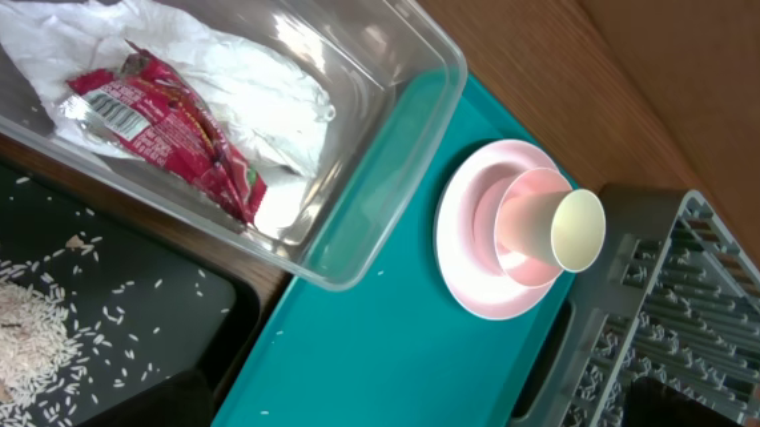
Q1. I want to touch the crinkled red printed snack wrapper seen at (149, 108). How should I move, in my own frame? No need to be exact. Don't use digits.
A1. left one hundred fifty-five millimetres, up thirty-two millimetres, forward one hundred eighty-three millimetres

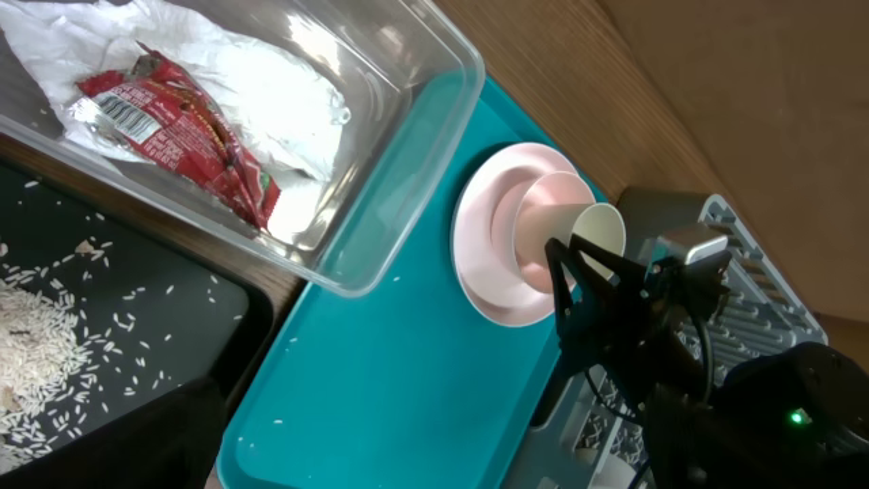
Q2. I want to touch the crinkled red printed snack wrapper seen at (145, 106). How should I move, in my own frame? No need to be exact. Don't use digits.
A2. left one hundred sixty millimetres, up thirty-five millimetres, forward one hundred seventy-nine millimetres

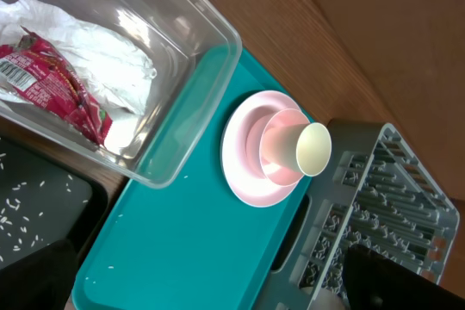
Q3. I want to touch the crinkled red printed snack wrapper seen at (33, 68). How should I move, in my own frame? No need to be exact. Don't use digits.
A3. left one hundred fifty-six millimetres, up thirty-four millimetres, forward one hundred eighty-one millimetres

